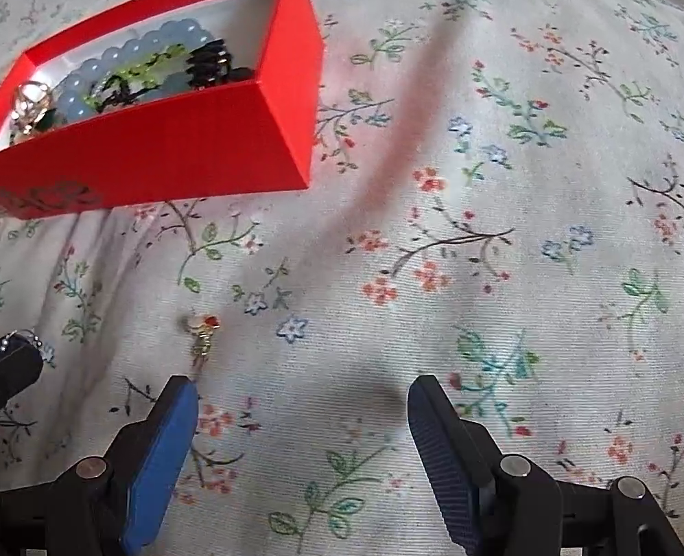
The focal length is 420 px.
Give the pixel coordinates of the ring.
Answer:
(26, 339)

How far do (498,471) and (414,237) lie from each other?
0.086 m

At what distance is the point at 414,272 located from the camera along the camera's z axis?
0.462ft

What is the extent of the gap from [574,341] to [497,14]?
0.577ft

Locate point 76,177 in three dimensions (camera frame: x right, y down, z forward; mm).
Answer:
(-114, -44, 152)

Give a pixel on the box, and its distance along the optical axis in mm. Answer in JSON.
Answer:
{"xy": [154, 149], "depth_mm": 137}

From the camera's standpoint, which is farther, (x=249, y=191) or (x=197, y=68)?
(x=249, y=191)

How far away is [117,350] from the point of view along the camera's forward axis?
0.142 meters

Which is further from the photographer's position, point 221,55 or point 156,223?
point 156,223

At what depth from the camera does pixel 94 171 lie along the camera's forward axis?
149mm

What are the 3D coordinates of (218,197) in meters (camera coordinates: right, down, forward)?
(-0.050, -0.033, 0.166)

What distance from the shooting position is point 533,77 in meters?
0.170

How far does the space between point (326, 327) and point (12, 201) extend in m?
0.182

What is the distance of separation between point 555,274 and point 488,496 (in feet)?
0.292

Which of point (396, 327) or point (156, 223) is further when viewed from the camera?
point (156, 223)

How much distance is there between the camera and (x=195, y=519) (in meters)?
0.112

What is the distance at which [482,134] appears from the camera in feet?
0.517

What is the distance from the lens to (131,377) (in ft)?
0.450

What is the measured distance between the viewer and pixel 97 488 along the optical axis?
0.064m
